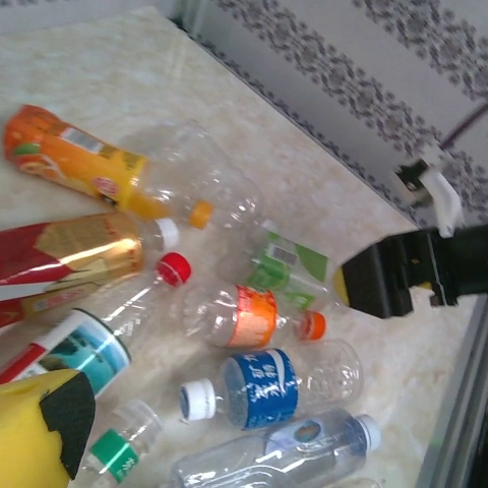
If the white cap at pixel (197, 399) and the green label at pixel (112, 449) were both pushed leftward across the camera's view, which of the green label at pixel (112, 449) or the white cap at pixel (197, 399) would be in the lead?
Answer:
The green label.
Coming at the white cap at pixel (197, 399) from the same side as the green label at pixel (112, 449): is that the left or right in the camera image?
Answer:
Left.
